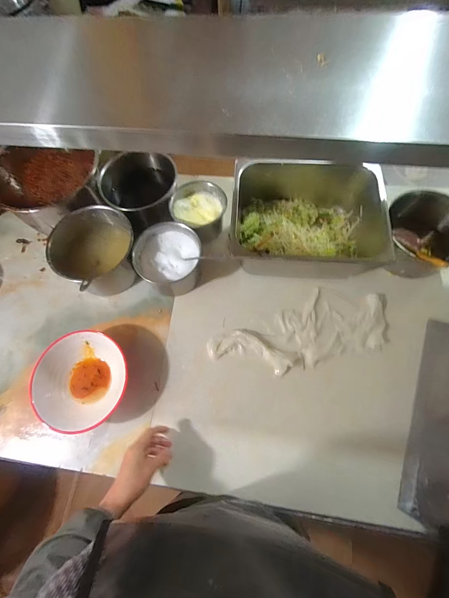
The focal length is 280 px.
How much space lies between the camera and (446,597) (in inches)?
19.48

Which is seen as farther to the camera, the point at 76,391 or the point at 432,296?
the point at 432,296

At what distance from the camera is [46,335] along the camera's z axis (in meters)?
0.669

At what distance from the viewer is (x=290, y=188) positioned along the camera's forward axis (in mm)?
761

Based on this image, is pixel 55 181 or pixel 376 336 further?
pixel 55 181

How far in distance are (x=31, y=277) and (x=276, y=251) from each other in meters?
0.668

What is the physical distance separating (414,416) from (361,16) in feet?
6.369

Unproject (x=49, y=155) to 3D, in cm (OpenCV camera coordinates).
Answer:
(-47.8, -39.2, 72.3)

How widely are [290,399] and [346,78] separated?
6.329 feet

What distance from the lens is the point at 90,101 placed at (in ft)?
4.604

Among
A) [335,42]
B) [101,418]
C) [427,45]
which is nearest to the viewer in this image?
[101,418]

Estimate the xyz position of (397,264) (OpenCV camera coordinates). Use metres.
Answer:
(0.409, -0.084, 0.686)

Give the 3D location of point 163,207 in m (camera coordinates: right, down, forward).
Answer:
(-0.165, -0.243, 0.725)

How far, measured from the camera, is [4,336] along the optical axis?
0.657m

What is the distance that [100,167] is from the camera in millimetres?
691

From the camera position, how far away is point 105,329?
0.669 metres

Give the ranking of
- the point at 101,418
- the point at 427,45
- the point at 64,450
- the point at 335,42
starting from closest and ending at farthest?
the point at 101,418, the point at 64,450, the point at 427,45, the point at 335,42

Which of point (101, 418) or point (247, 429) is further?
point (247, 429)

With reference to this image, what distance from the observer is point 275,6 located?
1.406m

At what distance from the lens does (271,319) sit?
67.3cm

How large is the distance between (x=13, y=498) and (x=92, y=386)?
1.159m

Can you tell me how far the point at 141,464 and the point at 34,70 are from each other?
5.355 ft

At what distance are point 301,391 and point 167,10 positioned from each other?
1793mm
